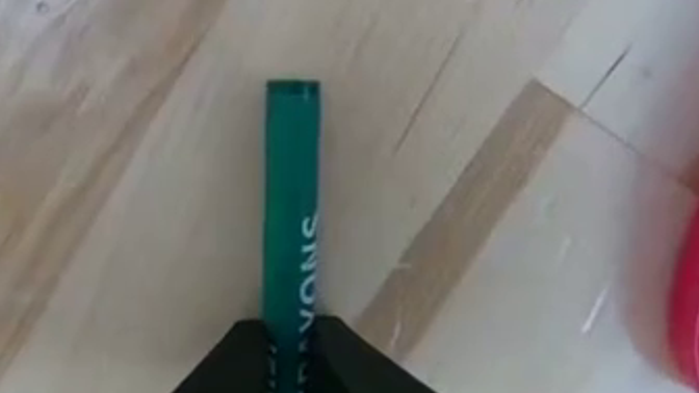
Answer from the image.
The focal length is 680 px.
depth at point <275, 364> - 0.091 metres
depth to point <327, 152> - 0.086 metres
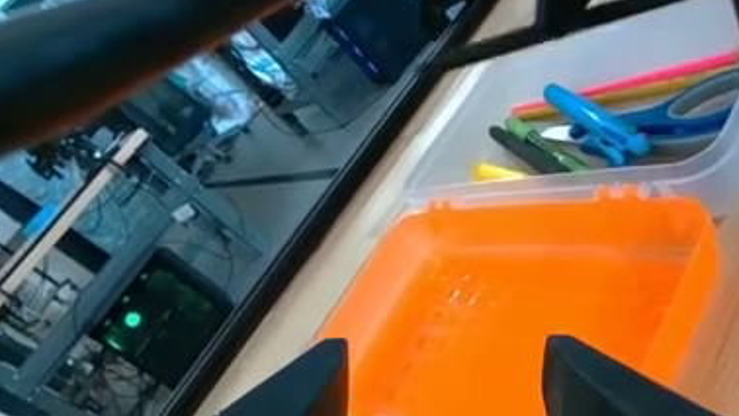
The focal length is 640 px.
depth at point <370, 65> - 3.501 metres
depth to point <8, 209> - 3.205 metres
